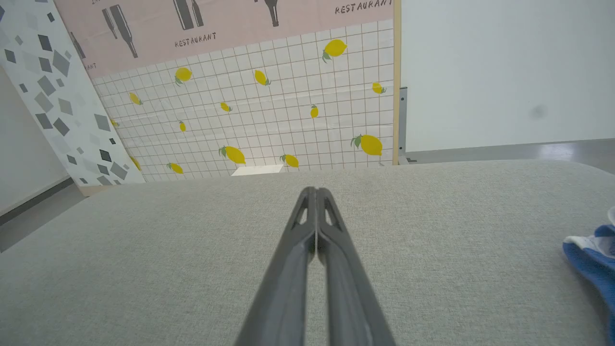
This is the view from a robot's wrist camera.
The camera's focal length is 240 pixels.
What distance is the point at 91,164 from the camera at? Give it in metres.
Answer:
1.262
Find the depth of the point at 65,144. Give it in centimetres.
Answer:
122.5
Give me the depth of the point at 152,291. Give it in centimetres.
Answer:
25.6
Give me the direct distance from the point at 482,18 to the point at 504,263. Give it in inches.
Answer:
37.3
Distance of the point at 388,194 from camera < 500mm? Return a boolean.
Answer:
True
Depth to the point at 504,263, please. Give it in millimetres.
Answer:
218
